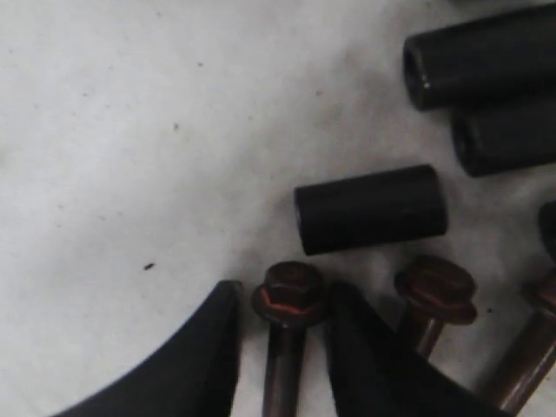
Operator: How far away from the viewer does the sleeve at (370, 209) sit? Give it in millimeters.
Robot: 95mm
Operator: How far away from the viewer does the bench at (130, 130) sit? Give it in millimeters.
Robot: 111mm
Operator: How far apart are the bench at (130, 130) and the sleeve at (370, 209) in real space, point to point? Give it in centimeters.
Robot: 6cm
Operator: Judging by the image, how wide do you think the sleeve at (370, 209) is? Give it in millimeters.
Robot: 16mm
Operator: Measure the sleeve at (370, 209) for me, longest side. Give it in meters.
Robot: 0.03m
